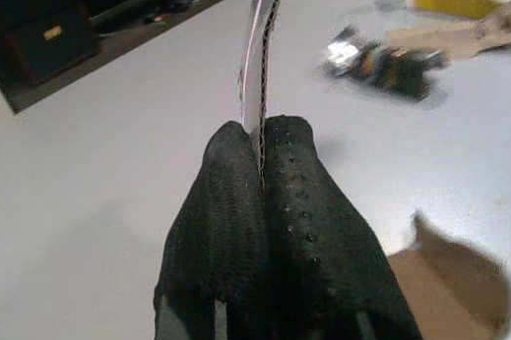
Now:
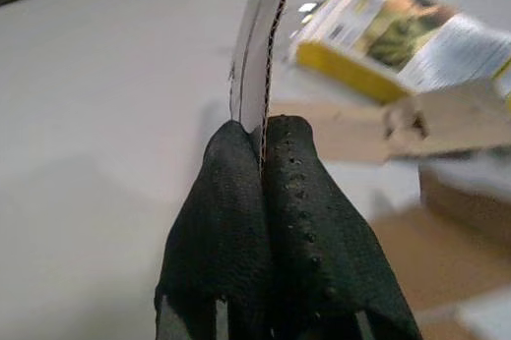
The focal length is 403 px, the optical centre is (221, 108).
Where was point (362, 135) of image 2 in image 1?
[458, 40]
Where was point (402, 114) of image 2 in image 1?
[494, 20]
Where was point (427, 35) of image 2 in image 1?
out of view
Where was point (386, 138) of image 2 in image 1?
[478, 39]
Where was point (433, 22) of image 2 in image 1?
out of view
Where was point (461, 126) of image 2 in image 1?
out of view
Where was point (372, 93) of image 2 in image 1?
[475, 14]
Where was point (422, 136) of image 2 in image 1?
[510, 31]
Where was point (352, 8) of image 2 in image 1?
out of view
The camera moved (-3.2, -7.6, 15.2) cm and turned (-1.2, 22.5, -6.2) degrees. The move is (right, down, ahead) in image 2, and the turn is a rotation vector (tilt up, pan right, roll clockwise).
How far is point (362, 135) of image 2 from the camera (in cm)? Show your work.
Match in image 1: (458, 40)
Lens distortion: small
With the camera's turn undone = (458, 40) rotated by (1.2, -22.5, 6.2) degrees = (283, 56)
Shift in x = 283 - 362 = -79 px
Pixels from centre = 283 - 221 = 62 px
Depth = (focal length * move right - pixels from centre * move ahead) / shift = (403 * (-3.2) - 62 * 15.2) / (-79) = (-1289.6 - 942.4) / (-79) = -2232 / (-79) = 28.3 cm
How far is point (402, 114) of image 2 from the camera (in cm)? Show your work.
Match in image 1: (494, 20)
Lens distortion: small
With the camera's turn undone = (494, 20) rotated by (1.2, -22.5, 6.2) degrees = (311, 43)
Shift in x = 311 - 402 = -91 px
Pixels from centre = 311 - 221 = 90 px
Depth = (focal length * move right - pixels from centre * move ahead) / shift = (403 * (-3.2) - 90 * 15.2) / (-91) = (-1289.6 - 1368) / (-91) = -2657.6 / (-91) = 29.2 cm
